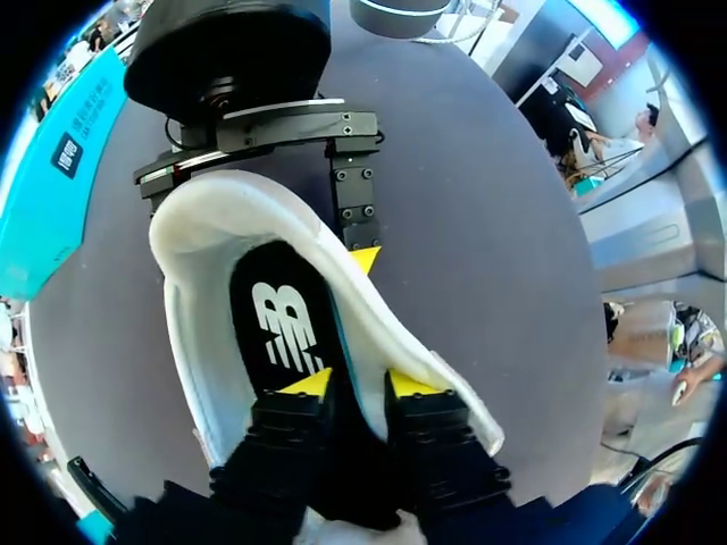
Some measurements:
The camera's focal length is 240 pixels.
[INFO] farther item, the black insole at (278, 324) vs the spot at (365, 84): the spot at (365, 84)
[INFO] the spot at (287, 369) distance to camera: 12 centimetres
[INFO] the black insole at (278, 324) to the spot at (535, 125) dist: 207 centimetres
[INFO] front-most of the spot at (535, 125), the spot at (539, 388): the spot at (539, 388)
